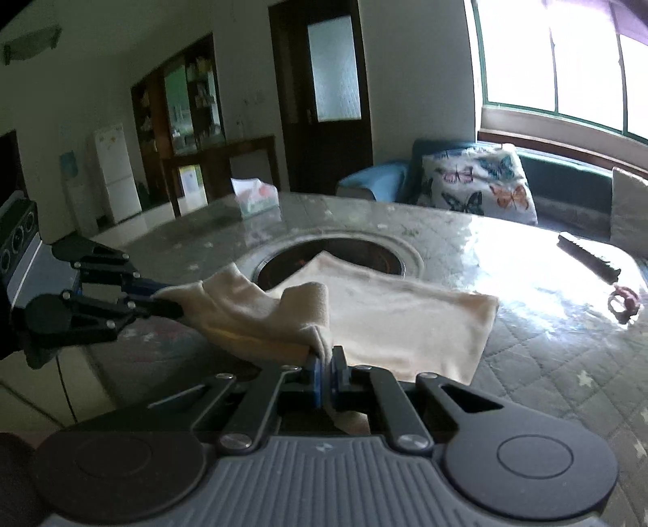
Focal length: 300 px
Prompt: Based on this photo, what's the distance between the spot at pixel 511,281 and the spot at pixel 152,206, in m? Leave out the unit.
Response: 4.981

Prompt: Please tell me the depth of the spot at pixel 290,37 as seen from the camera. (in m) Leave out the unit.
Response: 2.076

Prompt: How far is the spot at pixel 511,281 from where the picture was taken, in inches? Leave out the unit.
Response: 15.5

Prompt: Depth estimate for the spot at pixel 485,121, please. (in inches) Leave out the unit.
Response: 78.7

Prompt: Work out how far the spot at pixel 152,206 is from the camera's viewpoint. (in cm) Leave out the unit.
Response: 415.5

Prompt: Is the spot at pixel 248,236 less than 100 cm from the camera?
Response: yes

